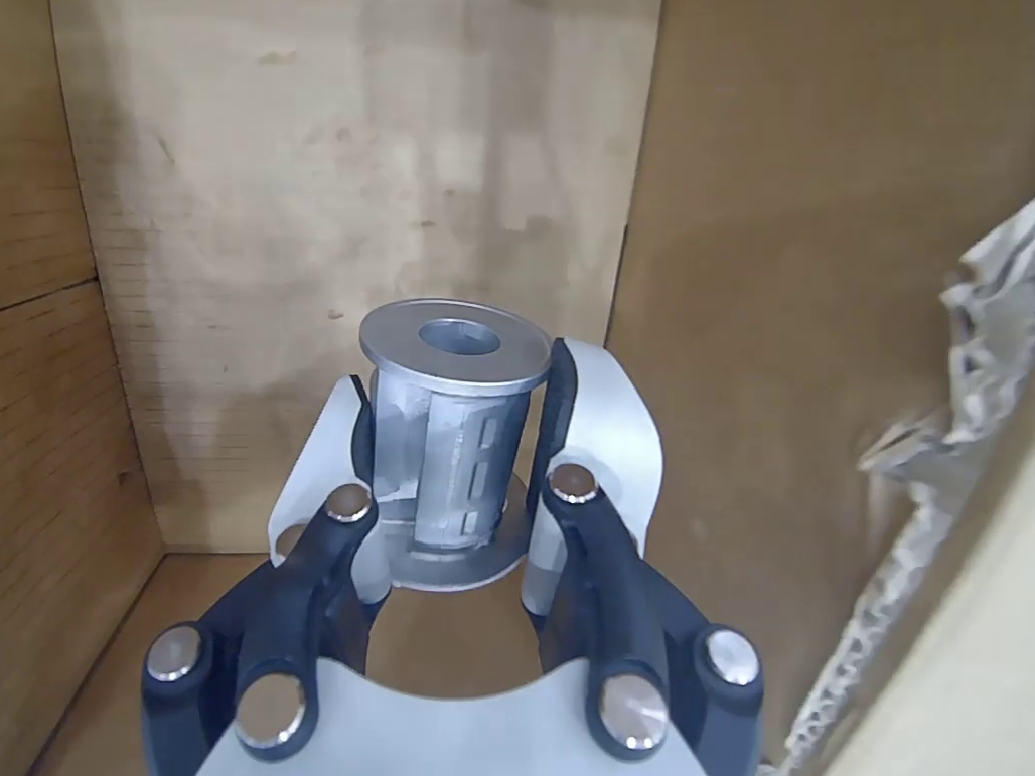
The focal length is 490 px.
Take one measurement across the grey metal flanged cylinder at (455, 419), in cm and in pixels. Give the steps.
Actual size ≈ 6.9 cm
Opposite edges: (455, 300), (455, 589)
Size in the image = 589 - 300 = 289 px
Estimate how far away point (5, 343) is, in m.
0.15
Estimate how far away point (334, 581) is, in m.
0.08
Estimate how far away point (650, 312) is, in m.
0.20
